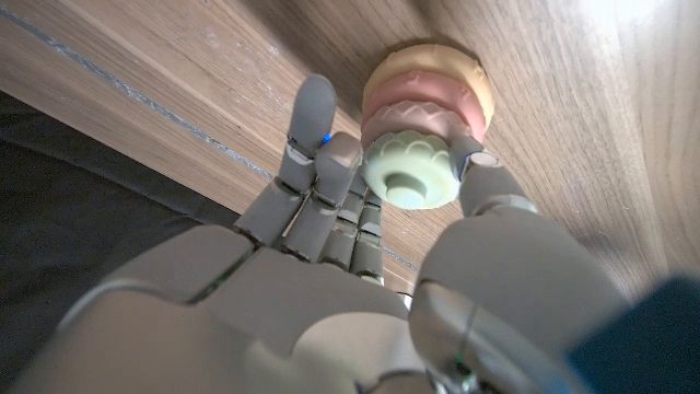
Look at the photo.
| the surface at (253, 103) vs the pale green disk at (411, 174) farther | The surface at (253, 103). |
| the surface at (423, 170)-the surface at (80, 159) closer to camera | The surface at (423, 170). |
| depth separation the surface at (452, 24) to the surface at (203, 29) | 48 millimetres. |
| measured depth of the surface at (176, 166) | 433 millimetres. |
| the surface at (101, 208) distance from lens | 418 millimetres. |
| straight-line distance the pale green disk at (411, 174) to the surface at (80, 159) | 576 millimetres. |
